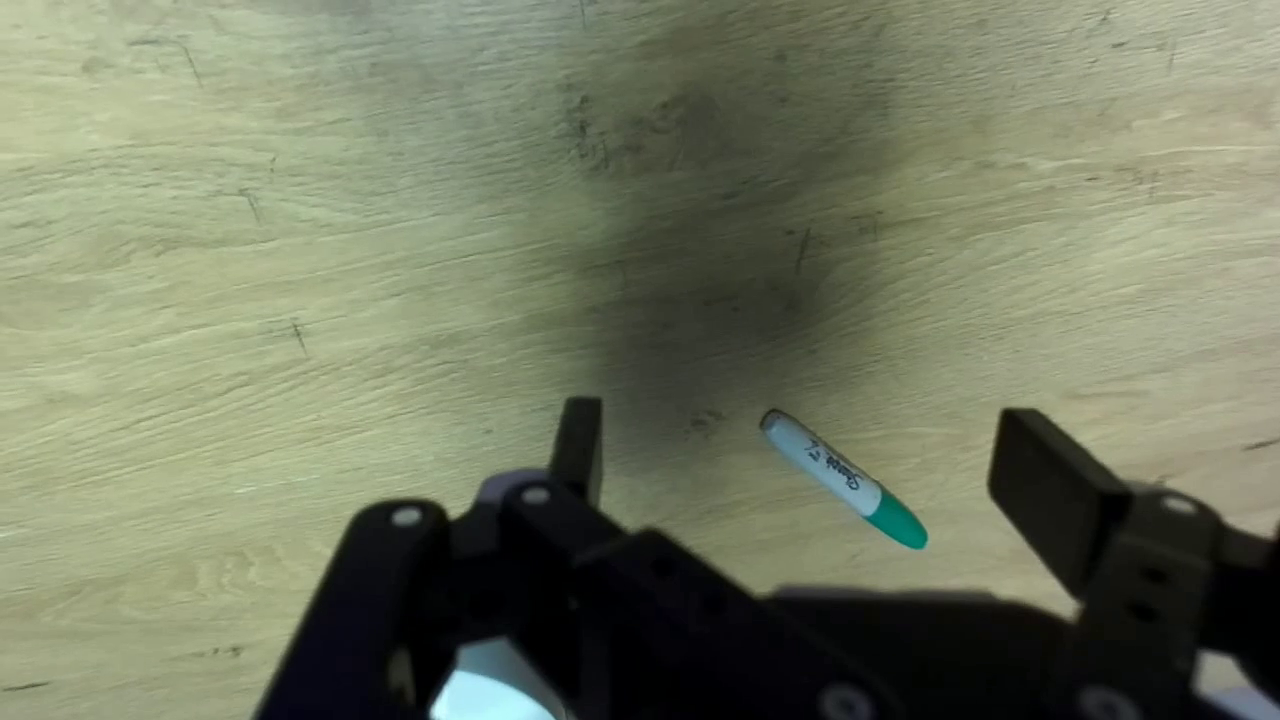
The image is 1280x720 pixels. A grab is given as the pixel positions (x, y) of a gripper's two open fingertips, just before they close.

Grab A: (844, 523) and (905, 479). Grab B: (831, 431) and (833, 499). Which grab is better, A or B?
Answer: A

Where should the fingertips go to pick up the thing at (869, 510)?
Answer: [[823, 500], [875, 457]]

